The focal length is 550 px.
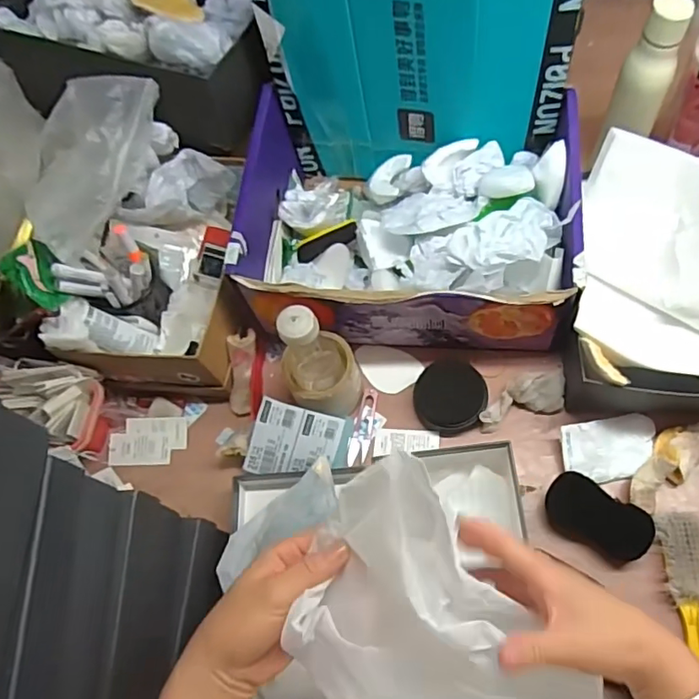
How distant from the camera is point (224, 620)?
33.5 cm

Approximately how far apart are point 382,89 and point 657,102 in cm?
34.9

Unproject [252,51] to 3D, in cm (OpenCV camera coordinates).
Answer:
(-10.5, -35.1, 76.6)

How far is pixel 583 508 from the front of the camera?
585 mm

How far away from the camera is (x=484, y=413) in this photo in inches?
25.81

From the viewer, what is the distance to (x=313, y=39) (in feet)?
2.353

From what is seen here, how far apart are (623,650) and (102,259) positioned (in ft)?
2.397

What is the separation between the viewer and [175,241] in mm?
800

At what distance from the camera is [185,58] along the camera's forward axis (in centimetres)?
72.8

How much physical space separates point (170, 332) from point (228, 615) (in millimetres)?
470

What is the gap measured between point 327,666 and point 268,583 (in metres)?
0.072

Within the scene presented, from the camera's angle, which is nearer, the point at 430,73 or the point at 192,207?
the point at 430,73

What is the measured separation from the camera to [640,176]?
27.02 inches

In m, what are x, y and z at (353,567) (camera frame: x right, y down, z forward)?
(0.004, 0.148, 0.350)

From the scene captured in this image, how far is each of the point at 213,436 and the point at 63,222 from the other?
29.0 cm

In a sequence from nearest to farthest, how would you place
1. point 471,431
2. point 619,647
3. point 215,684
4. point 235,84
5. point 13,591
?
1. point 619,647
2. point 215,684
3. point 13,591
4. point 471,431
5. point 235,84

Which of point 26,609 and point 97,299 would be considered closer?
point 26,609

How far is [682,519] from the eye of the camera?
55.4 cm

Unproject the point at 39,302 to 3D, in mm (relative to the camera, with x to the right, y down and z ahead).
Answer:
(-338, -41, 695)

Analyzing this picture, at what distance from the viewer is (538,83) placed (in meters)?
0.684

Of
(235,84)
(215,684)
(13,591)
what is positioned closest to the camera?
(215,684)

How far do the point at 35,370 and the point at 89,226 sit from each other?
0.183 m
